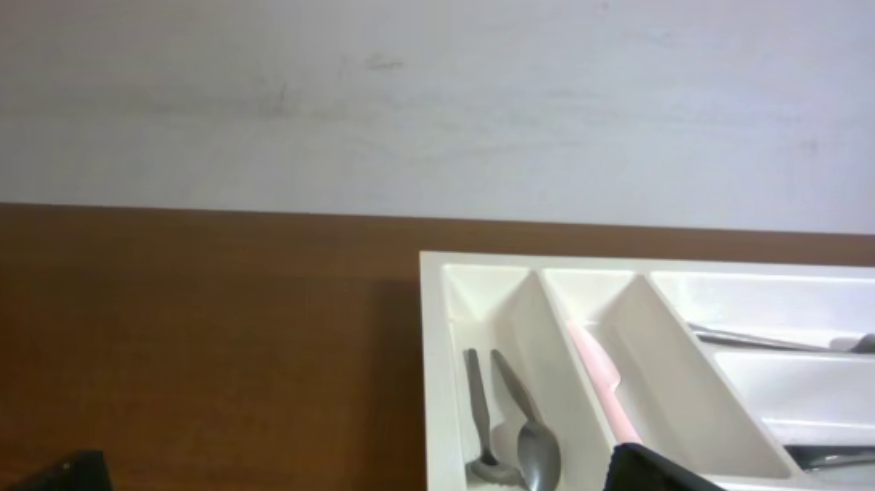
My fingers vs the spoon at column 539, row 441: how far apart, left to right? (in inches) 4.1 to the right
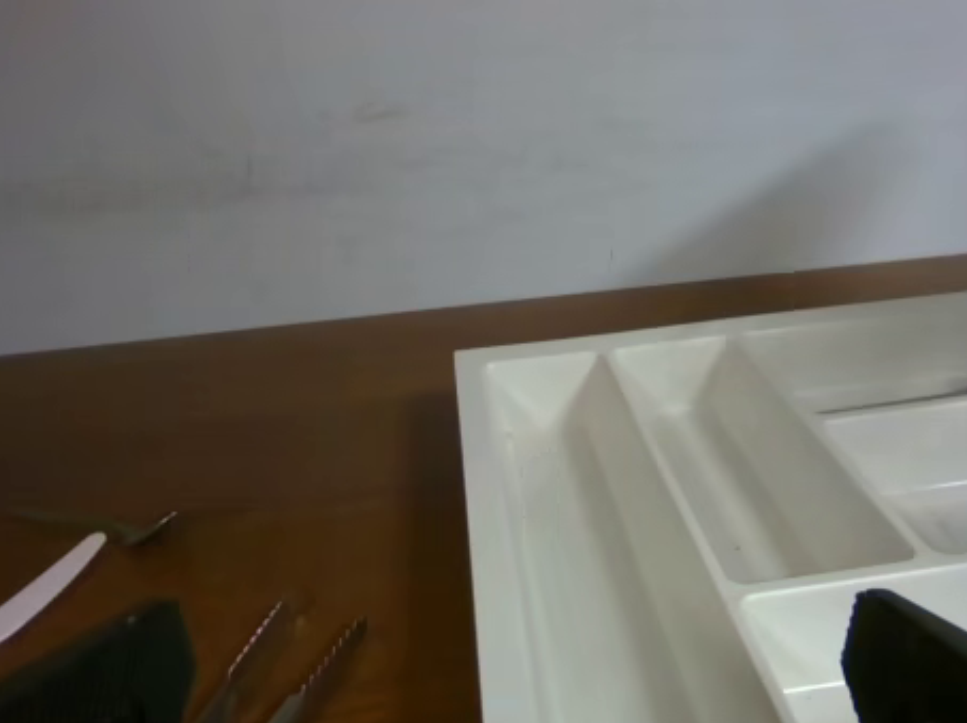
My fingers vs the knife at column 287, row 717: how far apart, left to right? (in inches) 3.7 to the left
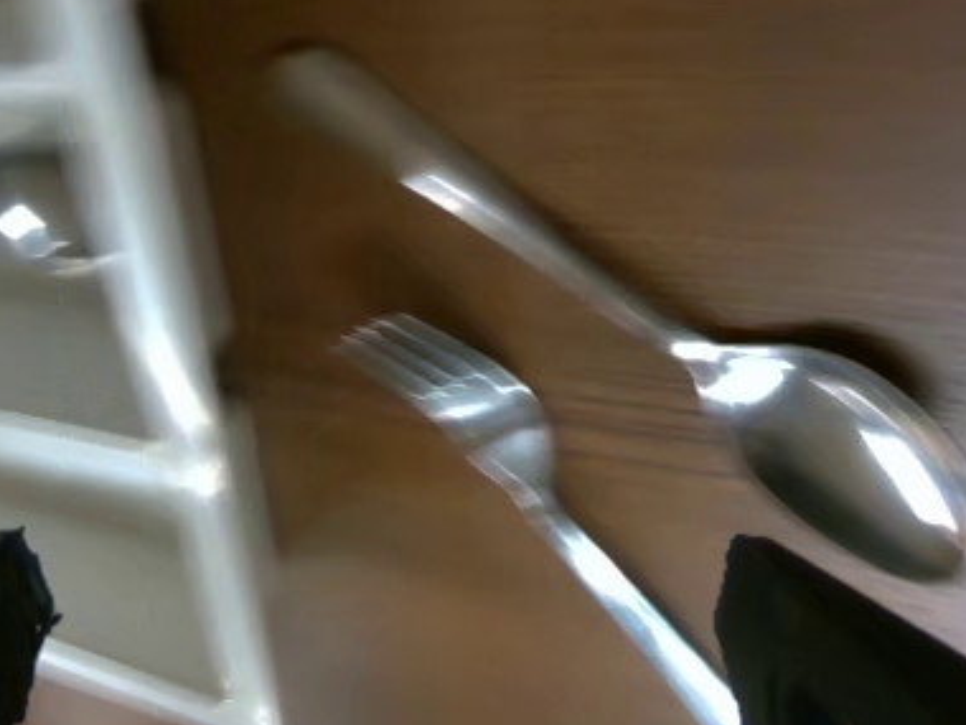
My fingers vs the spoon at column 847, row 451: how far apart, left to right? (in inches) 4.4 to the right
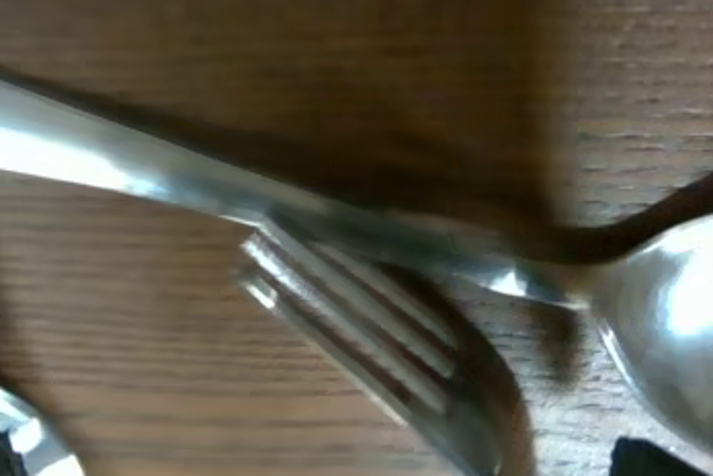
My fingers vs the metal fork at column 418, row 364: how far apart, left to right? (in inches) 0.7 to the right
